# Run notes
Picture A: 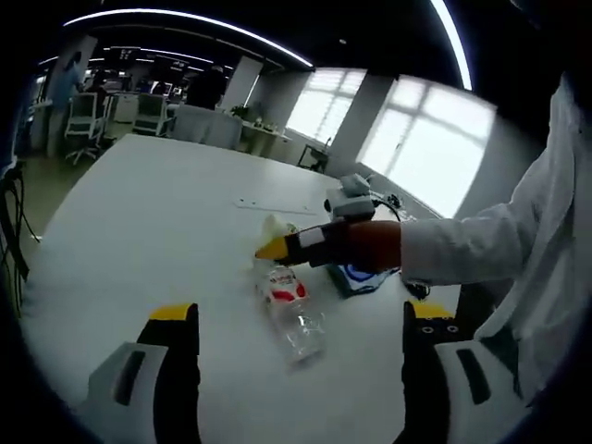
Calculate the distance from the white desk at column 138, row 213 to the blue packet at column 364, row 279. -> 497 millimetres.
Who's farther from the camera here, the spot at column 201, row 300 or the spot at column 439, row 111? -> The spot at column 439, row 111.
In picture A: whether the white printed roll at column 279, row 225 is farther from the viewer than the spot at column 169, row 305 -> Yes.
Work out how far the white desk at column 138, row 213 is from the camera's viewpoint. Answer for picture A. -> 279 millimetres.
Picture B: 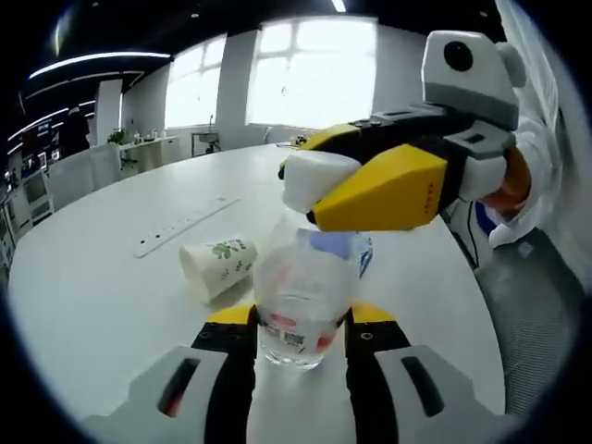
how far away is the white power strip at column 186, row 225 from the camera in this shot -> 334 millimetres.
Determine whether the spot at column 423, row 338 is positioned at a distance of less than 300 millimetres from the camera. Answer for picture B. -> Yes.
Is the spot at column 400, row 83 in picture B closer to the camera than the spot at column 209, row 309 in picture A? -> No.
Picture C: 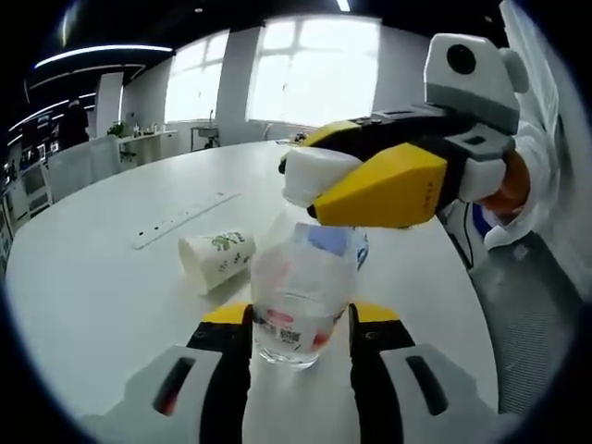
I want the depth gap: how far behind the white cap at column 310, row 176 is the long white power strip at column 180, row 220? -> 258 millimetres.
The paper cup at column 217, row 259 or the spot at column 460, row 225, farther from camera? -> The spot at column 460, row 225.
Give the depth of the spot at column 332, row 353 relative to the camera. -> 159 millimetres.
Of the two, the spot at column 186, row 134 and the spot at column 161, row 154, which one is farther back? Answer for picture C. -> The spot at column 186, row 134.
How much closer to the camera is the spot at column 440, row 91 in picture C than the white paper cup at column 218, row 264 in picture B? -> 98 millimetres.
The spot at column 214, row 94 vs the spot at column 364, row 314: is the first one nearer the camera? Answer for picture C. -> No.
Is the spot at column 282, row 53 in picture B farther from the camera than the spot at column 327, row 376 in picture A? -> Yes.
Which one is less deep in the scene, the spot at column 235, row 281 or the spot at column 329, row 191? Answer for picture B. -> The spot at column 329, row 191.
